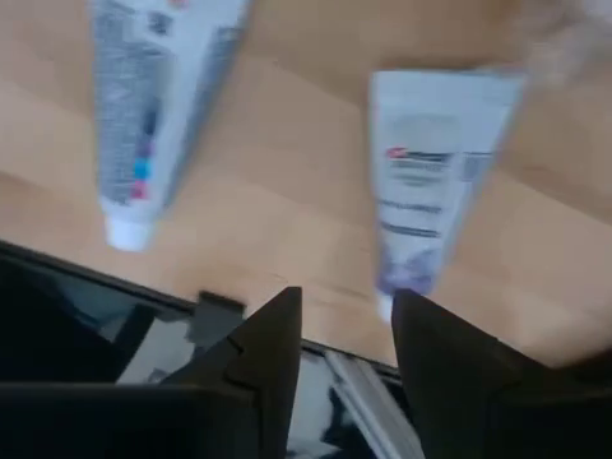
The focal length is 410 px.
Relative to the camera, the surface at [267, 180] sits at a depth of 15 cm.
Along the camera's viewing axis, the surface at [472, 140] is 12 cm out.
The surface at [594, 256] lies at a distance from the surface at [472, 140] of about 7 cm.
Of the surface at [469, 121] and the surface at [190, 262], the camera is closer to the surface at [469, 121].
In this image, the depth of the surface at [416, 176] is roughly 13 cm.
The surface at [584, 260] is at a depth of 15 cm.
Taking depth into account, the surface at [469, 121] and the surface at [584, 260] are 8 cm apart.
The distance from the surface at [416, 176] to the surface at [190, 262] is 12 cm.
